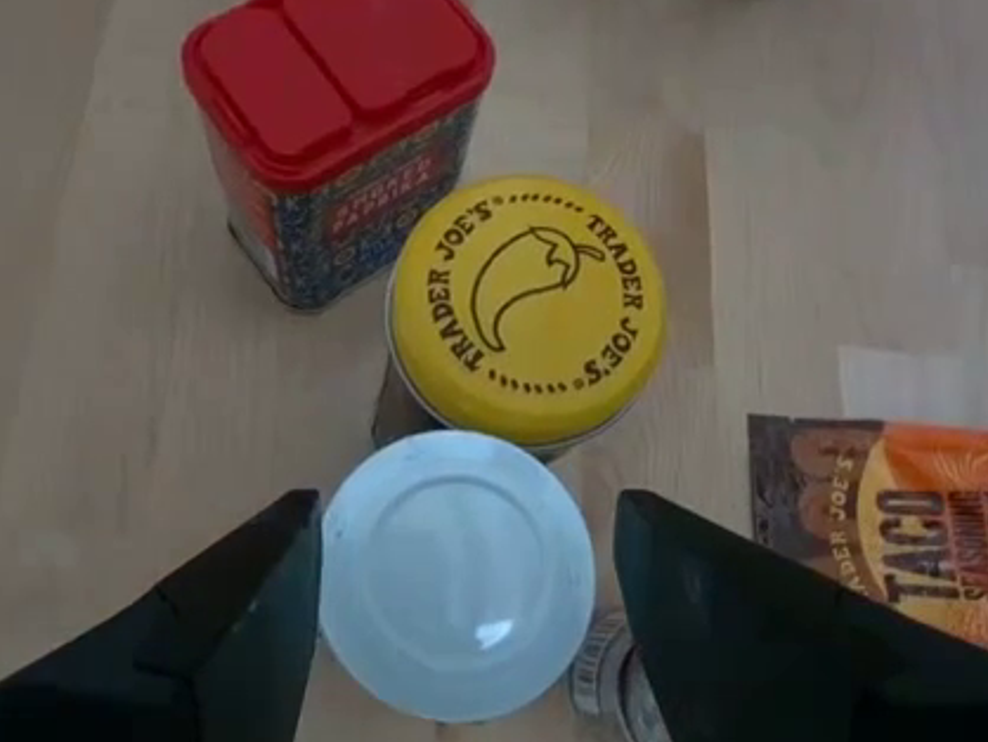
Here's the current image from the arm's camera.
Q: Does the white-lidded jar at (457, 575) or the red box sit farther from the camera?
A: the red box
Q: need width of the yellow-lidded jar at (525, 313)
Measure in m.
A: 0.048 metres
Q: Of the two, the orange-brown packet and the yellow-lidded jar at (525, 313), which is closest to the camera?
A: the yellow-lidded jar
